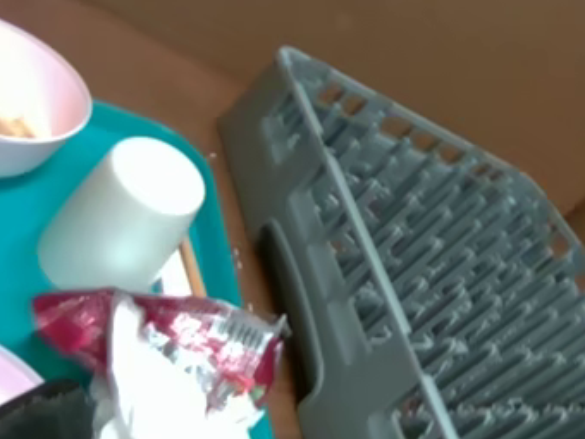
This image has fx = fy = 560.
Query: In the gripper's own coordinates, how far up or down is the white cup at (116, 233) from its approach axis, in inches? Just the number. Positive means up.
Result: -2.9
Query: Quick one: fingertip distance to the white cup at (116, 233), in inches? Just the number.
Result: 9.6
